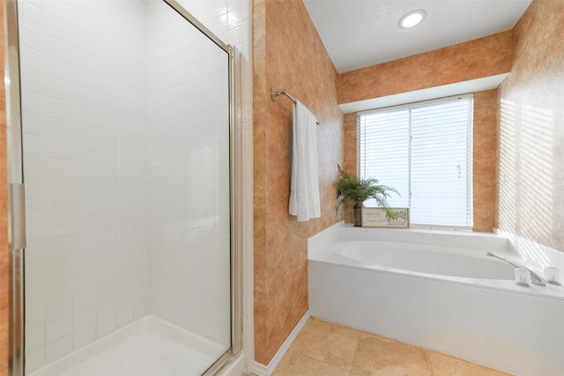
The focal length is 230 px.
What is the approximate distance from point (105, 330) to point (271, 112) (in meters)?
1.75

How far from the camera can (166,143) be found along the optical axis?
1.62 meters

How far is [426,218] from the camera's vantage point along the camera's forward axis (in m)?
2.69

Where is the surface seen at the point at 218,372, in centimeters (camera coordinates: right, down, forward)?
(-34, 98, 122)

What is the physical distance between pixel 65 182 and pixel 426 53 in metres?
3.19

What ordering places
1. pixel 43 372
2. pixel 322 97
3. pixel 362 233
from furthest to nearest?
pixel 362 233, pixel 322 97, pixel 43 372

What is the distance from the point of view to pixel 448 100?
8.44 ft

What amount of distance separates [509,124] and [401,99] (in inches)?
38.9

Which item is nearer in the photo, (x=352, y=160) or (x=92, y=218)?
(x=92, y=218)

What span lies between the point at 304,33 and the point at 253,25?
65 cm

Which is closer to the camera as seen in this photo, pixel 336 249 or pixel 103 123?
pixel 103 123

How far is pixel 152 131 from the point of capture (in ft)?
5.55

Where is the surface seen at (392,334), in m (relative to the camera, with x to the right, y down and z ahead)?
(0.77, 1.02, 1.60)

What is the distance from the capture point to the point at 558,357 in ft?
4.00

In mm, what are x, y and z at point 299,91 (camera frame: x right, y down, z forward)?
(129, -726, 1732)

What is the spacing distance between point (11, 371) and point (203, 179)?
1.01 meters

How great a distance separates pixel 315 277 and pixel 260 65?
1563 millimetres

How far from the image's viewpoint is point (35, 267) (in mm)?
1171

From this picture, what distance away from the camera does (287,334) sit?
1.55 meters

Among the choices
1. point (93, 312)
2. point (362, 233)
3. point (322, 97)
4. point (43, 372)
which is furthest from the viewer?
point (362, 233)

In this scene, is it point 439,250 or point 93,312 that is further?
point 439,250

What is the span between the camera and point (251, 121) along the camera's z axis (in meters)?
1.33

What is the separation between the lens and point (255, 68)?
133cm
